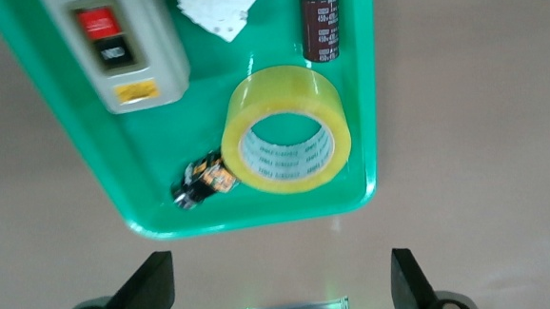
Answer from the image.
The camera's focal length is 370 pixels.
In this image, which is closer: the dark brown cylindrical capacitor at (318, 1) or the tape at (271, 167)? The dark brown cylindrical capacitor.
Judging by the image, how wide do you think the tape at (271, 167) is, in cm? About 10.1 cm.
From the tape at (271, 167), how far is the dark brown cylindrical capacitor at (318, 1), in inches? About 6.3 in.
